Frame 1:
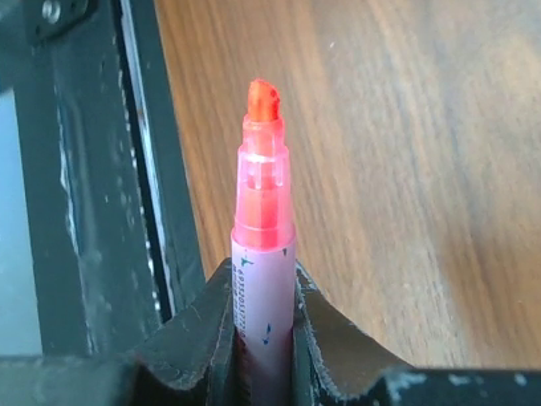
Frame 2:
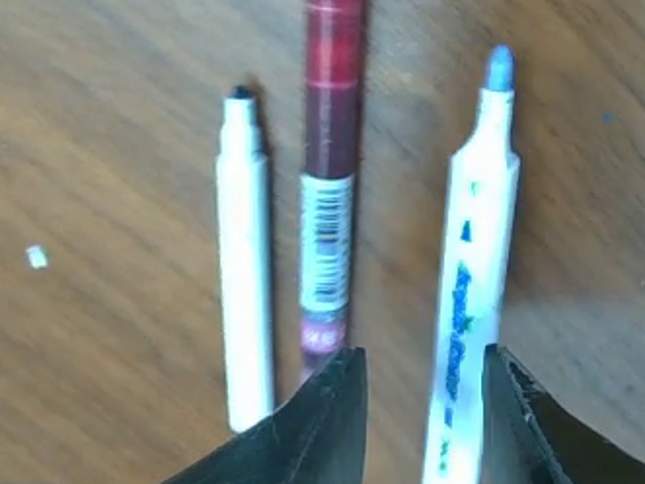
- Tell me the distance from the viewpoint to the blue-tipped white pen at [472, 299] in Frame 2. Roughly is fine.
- about 152 millimetres
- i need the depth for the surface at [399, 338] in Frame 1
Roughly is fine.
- about 245 millimetres
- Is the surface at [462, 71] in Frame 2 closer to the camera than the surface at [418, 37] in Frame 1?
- yep
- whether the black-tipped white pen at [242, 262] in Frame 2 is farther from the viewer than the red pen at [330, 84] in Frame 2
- yep
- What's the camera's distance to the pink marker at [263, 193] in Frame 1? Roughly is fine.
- about 82 millimetres
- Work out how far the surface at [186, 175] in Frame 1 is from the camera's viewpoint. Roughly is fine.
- about 321 millimetres
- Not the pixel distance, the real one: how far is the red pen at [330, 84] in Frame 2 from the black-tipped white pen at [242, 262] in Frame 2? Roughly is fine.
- about 44 millimetres
